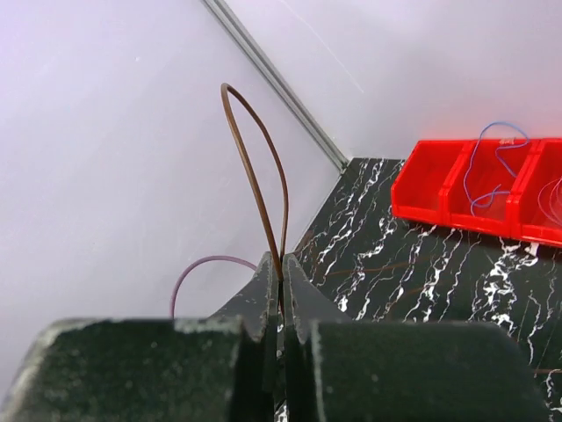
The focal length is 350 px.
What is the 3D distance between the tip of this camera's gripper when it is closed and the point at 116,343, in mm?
118

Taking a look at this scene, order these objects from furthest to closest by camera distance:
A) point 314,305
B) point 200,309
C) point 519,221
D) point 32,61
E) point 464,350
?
point 200,309
point 32,61
point 519,221
point 314,305
point 464,350

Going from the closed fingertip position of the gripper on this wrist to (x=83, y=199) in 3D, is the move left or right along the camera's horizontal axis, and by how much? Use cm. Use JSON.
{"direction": "left", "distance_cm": 40.6}

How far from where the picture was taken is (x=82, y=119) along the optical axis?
66.6 cm

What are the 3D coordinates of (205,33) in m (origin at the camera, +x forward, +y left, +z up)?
(0.774, 0.178, 0.410)

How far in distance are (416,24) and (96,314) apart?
83.6 cm

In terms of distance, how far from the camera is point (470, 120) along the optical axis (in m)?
0.656

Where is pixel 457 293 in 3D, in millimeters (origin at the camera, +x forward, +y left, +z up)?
(608, -309, -140)

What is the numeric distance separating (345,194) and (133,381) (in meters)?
0.946

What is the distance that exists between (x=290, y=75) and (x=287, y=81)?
0.029 meters

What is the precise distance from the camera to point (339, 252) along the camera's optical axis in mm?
844

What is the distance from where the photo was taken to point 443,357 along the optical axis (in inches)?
1.25

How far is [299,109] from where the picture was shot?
3.080 feet

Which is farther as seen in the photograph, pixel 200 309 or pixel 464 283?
pixel 200 309

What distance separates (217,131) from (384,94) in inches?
15.44

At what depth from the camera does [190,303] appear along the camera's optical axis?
34.20 inches

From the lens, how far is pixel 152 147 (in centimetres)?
75.1

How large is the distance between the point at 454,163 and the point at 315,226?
0.381m

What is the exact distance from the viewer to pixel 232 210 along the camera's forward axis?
2.927 feet

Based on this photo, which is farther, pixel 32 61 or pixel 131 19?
pixel 131 19

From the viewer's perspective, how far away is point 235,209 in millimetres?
897

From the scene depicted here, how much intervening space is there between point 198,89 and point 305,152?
0.348 meters

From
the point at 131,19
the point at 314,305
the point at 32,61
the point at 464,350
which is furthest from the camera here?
the point at 131,19

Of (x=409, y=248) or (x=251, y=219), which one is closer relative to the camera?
(x=409, y=248)

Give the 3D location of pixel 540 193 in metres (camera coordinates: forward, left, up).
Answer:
(0.596, -0.448, 0.037)

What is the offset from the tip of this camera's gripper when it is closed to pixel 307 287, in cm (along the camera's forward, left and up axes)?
(-4.7, -0.9, -0.2)

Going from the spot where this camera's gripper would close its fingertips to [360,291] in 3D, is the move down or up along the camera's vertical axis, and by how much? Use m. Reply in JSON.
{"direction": "down", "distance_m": 0.145}
